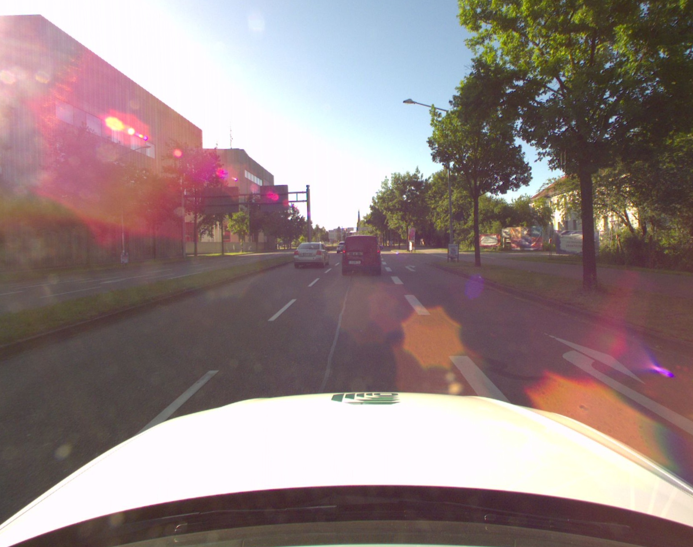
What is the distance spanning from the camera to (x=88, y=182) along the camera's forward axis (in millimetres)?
28777

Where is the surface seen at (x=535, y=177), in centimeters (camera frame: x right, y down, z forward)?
(878, -440, 1835)

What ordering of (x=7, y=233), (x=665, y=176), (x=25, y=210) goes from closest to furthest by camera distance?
(x=665, y=176), (x=25, y=210), (x=7, y=233)

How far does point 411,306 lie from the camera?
9456 mm

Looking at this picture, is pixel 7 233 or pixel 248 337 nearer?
pixel 248 337

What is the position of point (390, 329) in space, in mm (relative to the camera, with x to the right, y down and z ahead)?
(790, 949, 7198)

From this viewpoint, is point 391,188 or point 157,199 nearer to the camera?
point 157,199

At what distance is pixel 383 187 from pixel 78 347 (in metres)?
44.4

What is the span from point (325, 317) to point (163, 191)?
3628 centimetres

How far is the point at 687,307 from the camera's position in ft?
25.3

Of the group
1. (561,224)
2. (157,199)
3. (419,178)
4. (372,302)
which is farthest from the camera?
(561,224)

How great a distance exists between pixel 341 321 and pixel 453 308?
2.68m

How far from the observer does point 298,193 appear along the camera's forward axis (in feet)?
154

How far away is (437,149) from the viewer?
19532mm

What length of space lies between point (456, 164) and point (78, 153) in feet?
85.0

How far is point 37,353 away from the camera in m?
6.05

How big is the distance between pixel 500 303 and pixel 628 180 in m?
13.3

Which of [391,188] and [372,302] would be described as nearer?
[372,302]

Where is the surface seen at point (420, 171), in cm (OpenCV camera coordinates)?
(893, -1200, 4749)

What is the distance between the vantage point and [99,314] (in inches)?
316

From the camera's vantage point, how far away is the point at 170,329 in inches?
294

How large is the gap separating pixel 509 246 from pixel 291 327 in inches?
1653

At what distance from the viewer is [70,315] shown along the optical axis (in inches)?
303
